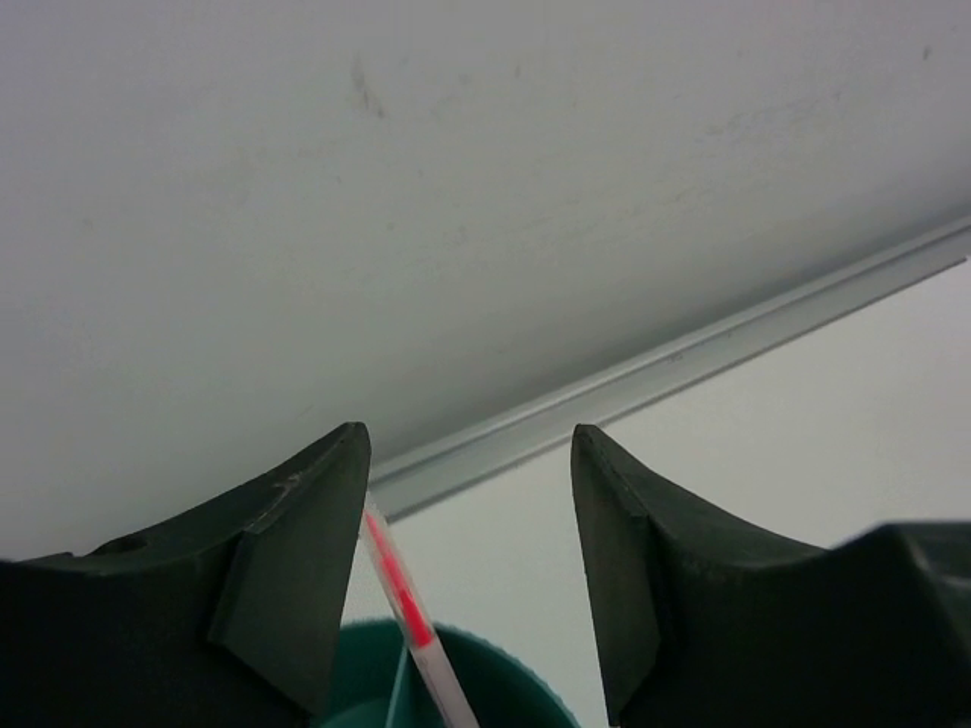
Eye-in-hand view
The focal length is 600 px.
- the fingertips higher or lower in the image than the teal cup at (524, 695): higher
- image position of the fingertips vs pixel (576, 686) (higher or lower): higher
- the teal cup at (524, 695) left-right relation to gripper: right
